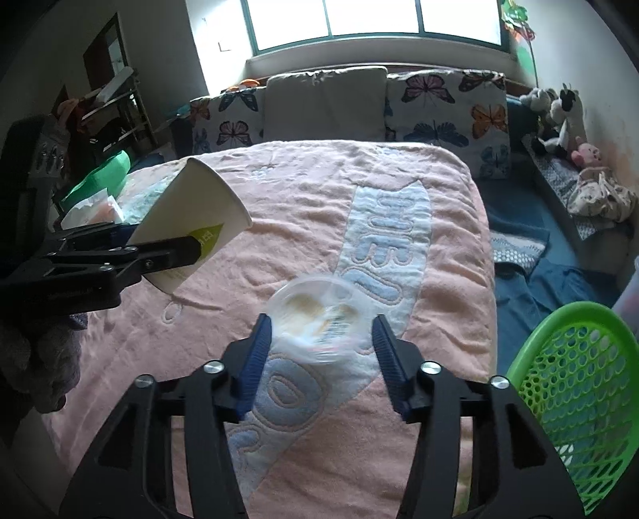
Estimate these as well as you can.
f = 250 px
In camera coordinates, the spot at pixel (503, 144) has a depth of 75 cm.
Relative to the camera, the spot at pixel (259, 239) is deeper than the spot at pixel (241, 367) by 20 cm.
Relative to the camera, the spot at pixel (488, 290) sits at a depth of 18 cm.
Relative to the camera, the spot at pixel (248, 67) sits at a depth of 153 cm.
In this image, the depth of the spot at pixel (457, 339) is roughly 15 cm.
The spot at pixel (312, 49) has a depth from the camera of 134 cm.
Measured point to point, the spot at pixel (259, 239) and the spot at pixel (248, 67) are 208 cm apart.
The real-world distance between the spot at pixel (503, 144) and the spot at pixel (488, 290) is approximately 100 cm.
